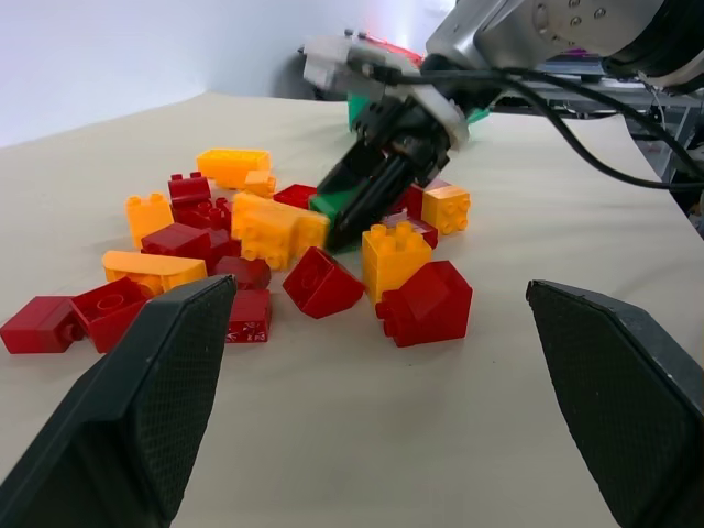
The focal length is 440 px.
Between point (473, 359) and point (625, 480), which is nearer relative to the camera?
point (625, 480)

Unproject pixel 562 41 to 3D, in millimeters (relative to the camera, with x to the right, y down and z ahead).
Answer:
(120, -128, 244)

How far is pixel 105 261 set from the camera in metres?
0.24

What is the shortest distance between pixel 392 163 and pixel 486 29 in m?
0.09

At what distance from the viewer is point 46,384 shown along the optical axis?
206 mm

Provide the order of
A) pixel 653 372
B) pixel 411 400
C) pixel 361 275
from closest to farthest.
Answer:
pixel 653 372
pixel 411 400
pixel 361 275

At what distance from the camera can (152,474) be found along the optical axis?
0.206 ft

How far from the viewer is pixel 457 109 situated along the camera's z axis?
0.27 meters

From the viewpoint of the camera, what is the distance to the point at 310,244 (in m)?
0.29

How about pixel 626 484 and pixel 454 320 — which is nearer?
pixel 626 484

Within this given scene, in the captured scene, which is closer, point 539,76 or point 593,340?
point 593,340

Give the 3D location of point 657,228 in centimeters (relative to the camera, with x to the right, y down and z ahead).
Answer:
(25.1, -3.1, 35.2)

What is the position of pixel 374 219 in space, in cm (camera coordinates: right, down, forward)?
(1.5, -3.1, 29.0)

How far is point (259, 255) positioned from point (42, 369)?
0.424 ft

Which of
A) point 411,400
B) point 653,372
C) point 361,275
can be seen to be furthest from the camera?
point 361,275

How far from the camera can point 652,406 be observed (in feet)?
0.21

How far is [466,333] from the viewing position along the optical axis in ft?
0.81

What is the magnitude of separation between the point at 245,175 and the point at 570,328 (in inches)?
14.84

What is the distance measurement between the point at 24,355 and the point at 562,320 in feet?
0.83

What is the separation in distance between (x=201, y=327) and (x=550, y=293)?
72mm

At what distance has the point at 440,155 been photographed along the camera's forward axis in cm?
27.9

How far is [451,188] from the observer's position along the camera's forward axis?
333mm

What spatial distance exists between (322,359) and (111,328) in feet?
0.35
